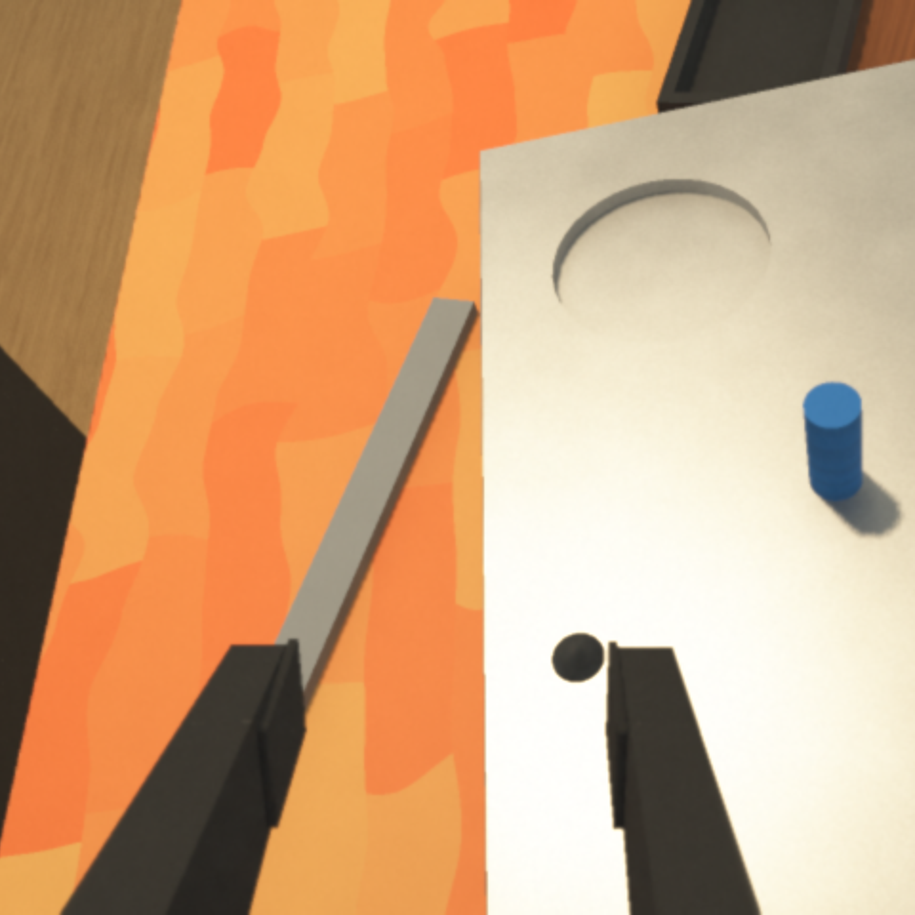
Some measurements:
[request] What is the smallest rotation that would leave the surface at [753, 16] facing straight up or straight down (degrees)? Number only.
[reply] 0
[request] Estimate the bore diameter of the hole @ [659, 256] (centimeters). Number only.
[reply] 5
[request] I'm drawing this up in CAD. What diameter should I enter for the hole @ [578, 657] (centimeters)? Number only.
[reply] 1
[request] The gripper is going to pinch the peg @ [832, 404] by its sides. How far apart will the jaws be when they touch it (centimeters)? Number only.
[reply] 1
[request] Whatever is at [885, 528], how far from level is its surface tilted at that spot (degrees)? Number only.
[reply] 0
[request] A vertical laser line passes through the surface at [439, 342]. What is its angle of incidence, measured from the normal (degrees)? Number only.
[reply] 0
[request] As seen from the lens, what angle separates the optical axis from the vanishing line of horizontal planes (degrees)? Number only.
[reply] 52
